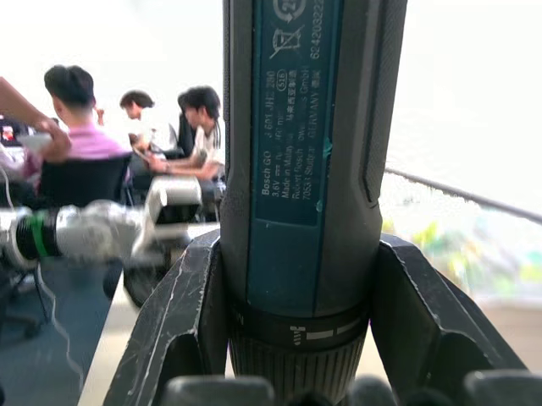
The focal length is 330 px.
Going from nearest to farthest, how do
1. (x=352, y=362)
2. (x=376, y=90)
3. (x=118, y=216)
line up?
(x=376, y=90) < (x=352, y=362) < (x=118, y=216)

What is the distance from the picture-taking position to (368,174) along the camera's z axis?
0.064 m

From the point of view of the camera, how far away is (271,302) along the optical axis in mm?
71

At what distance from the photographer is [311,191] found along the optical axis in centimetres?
6.2

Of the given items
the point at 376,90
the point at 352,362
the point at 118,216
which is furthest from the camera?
the point at 118,216

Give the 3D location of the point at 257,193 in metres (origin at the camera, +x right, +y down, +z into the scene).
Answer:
(-0.003, -0.002, 0.065)

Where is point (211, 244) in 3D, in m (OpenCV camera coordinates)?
(-0.014, 0.010, 0.081)

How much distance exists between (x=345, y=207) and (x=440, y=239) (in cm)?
55.0

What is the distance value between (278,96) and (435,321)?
0.159ft

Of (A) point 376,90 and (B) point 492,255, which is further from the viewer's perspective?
(B) point 492,255

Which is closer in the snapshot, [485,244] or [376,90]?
[376,90]

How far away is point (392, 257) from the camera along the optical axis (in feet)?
0.235

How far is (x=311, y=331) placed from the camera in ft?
0.238

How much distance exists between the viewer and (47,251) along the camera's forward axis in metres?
0.380

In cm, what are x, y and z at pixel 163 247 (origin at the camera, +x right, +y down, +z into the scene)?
(-8.0, 3.4, 24.8)

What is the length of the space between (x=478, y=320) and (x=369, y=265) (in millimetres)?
23

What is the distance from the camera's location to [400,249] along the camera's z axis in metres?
0.072

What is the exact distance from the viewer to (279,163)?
0.062 metres

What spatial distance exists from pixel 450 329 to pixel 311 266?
0.087 feet

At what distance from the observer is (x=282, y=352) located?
0.075 meters

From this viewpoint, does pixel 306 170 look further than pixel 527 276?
No

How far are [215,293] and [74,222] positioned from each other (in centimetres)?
37.3
